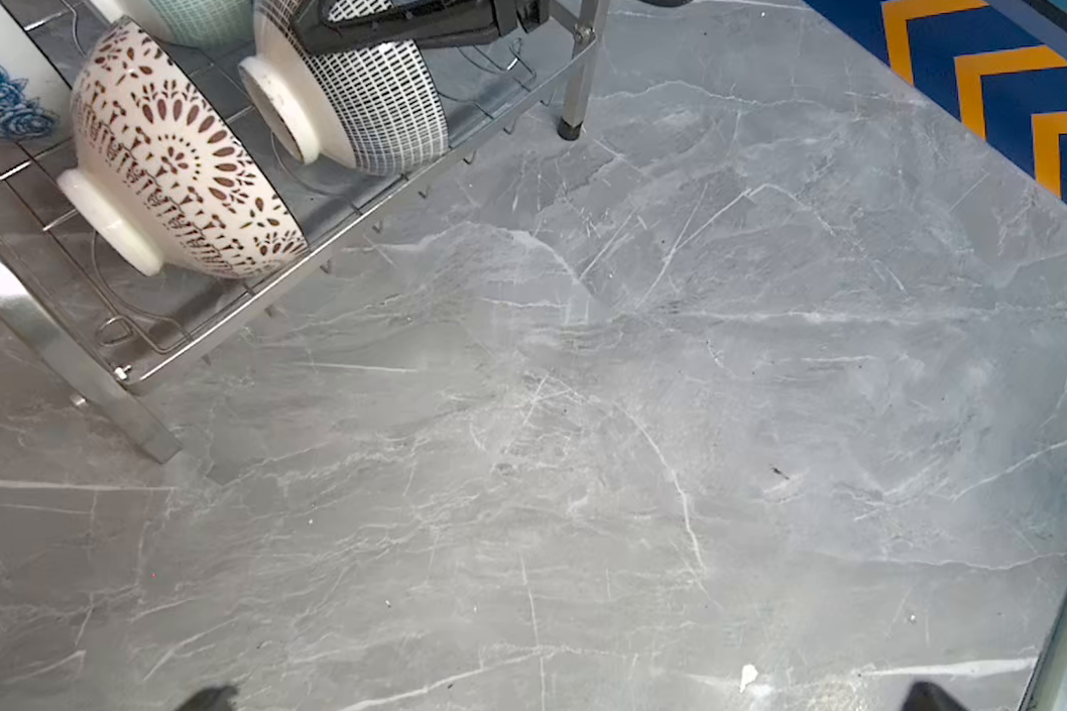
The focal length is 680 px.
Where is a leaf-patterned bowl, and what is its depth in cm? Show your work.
Position in the image: (166, 184)
Opposite edges: (100, 233), (225, 125)
Span in the image = √((225 − 100)² + (233 − 125)²) = 165 px
Real span ≈ 6.7 cm
Depth = focal length × real span ÷ span in the image = 680 × 6.7 ÷ 165 = 27.6 cm
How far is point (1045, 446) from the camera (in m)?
0.446
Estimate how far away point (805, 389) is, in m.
0.424
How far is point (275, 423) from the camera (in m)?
0.345
